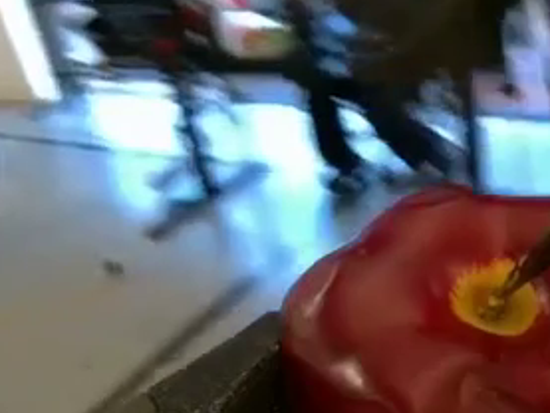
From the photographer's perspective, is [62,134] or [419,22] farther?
[62,134]

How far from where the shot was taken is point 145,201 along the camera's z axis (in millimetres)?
3437

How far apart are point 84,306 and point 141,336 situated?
1.231 feet

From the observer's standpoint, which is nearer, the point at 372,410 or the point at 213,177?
the point at 372,410

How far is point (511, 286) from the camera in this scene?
82 mm

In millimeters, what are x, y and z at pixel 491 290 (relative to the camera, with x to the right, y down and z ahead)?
(29, 12, 84)

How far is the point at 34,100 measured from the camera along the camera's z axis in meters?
4.824

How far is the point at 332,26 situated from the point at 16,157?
2.639 m

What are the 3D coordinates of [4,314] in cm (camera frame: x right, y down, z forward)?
(-100.5, 41.8, 271.3)

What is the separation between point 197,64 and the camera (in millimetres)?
2424

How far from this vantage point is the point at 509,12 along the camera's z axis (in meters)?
0.211

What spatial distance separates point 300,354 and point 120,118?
4.577 m

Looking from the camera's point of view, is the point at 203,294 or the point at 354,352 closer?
the point at 354,352

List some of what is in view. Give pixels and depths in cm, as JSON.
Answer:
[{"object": "apple", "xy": [489, 380], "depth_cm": 7.7}]

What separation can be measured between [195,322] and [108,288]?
52.0cm

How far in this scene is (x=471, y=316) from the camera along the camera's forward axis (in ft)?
0.272

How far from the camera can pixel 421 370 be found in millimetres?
80

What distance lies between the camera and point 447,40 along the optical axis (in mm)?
195
